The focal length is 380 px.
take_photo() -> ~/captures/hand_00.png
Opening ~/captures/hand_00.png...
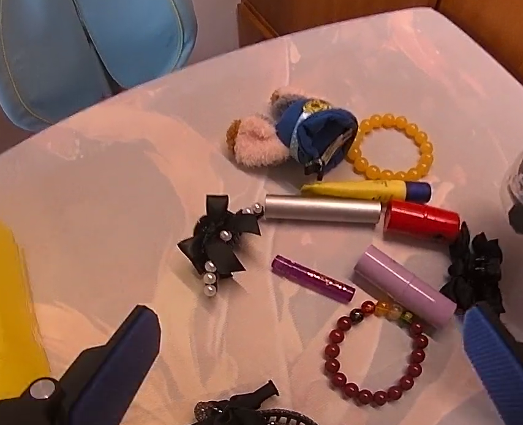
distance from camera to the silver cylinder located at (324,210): 268 mm
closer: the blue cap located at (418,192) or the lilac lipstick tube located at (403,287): the lilac lipstick tube
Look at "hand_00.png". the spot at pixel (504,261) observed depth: 249 mm
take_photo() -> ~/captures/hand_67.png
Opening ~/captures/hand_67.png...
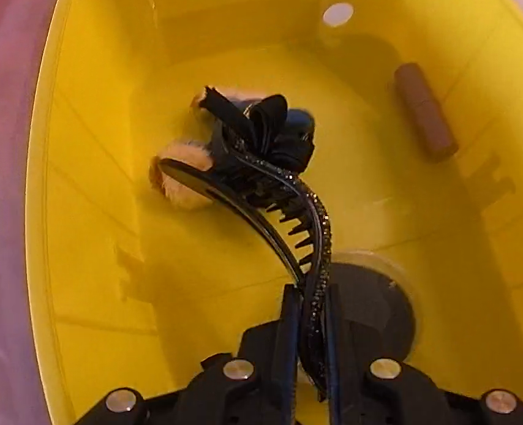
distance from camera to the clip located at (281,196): 151 mm
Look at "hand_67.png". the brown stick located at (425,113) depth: 233 mm
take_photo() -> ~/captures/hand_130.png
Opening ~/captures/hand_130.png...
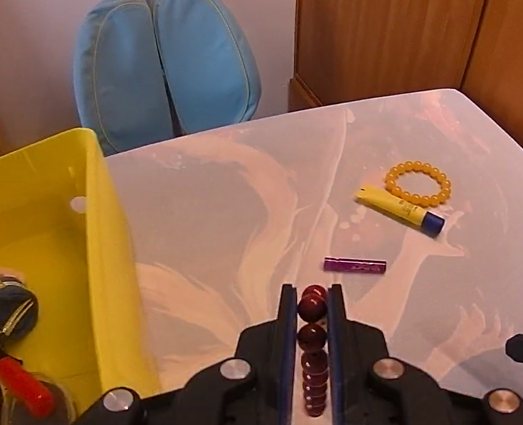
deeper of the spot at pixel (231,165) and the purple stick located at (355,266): the spot at pixel (231,165)
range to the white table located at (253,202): 409 mm
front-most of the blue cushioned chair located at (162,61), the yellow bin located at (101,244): the yellow bin
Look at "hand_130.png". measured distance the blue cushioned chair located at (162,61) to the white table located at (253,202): 555 mm
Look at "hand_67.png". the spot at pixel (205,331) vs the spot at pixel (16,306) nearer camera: the spot at pixel (205,331)
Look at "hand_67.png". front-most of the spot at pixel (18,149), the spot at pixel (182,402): the spot at pixel (182,402)
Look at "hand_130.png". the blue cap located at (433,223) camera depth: 358 mm
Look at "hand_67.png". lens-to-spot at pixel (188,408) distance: 67 mm
